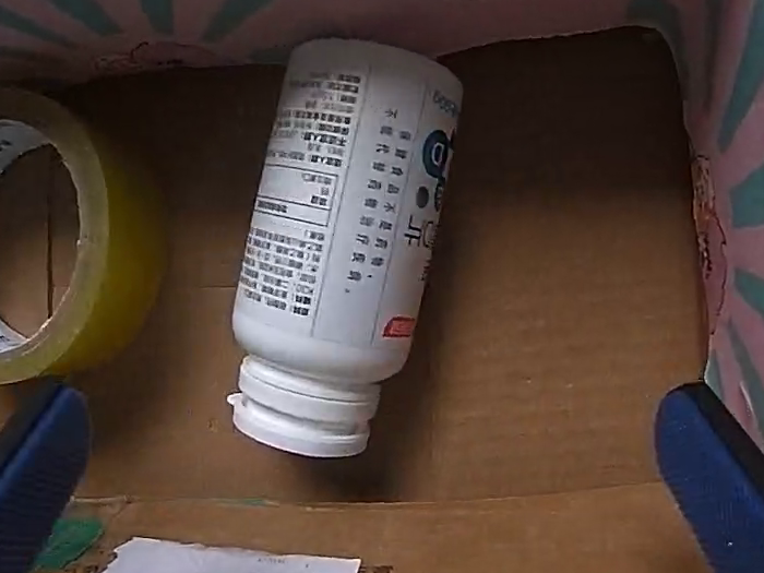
narrower than 0.9 inches, the white bottle at column 345, row 215?
a) No
b) Yes
Answer: a
What is the length of the white bottle at column 345, row 215 at its widest or tallest, whichever is longer?
a) 4.2 inches
b) 6.0 inches
c) 8.7 inches
d) 12.5 inches
Answer: a
How far off is the white bottle at column 345, row 215 from whoever took this picture?
a) 6.3 inches
b) 3.6 inches
c) 11.1 inches
Answer: a
